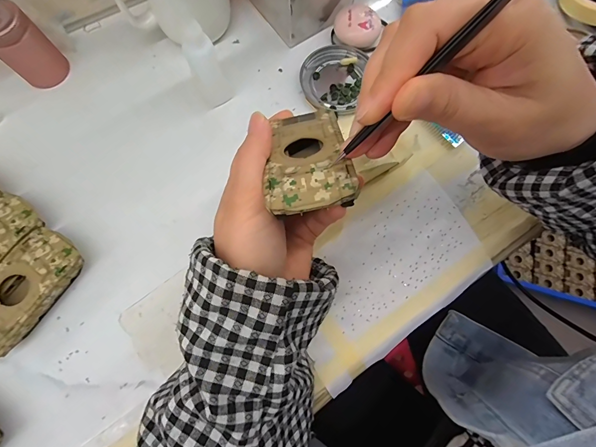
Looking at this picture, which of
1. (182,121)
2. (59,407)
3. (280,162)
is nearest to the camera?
(280,162)

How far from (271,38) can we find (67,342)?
35.2 cm

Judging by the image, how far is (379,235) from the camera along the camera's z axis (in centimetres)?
29.6

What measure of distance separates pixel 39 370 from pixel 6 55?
0.928 feet

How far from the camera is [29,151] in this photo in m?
0.318

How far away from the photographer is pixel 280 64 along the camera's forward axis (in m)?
0.343

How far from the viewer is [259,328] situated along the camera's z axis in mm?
160

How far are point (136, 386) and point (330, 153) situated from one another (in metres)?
0.243

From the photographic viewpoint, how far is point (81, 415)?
0.258 meters

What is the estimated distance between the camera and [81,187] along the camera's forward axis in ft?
1.013

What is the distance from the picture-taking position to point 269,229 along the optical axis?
176 millimetres

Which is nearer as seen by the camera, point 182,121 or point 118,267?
point 118,267

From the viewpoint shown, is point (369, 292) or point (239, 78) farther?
point (239, 78)

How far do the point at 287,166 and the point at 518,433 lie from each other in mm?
241

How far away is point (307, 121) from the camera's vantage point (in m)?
0.218

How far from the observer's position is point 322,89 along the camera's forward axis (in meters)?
0.335

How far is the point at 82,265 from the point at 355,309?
0.240 metres

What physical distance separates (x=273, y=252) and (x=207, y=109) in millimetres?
216

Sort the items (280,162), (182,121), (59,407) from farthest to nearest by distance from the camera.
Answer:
(182,121) → (59,407) → (280,162)

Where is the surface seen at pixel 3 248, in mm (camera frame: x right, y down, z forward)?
(-241, 20, 269)

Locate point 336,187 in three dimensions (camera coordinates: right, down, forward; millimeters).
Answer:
(20, -18, 164)

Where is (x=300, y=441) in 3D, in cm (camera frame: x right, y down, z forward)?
(0.2, 14.7, 22.1)

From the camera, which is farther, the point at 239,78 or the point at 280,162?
the point at 239,78
